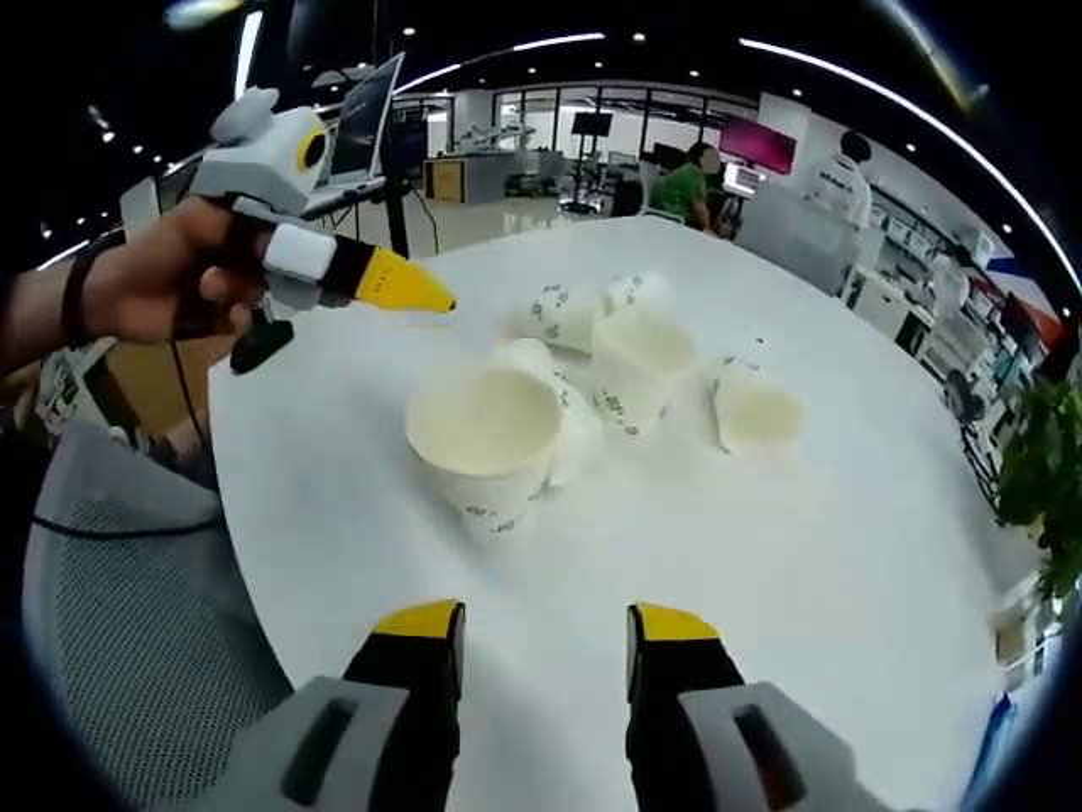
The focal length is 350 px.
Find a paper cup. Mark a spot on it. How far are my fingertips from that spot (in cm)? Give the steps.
Where the fingertips would meet: at (573, 574), depth ≈ 12.8 cm
Paper cup: at (644, 351), depth ≈ 22.9 cm
Forward = object depth − fingertip depth = 22.9 − 12.8 = 10.1 cm
Right of the fingertips ≈ 5.7 cm
Down from the fingertips ≈ -10.9 cm
Distance = √(forward² + right² + down²) = √(10.1² + 5.7² + (-10.9)²) = 15.9 cm
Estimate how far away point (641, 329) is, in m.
0.24
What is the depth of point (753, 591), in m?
0.19
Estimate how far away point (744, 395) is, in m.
0.25
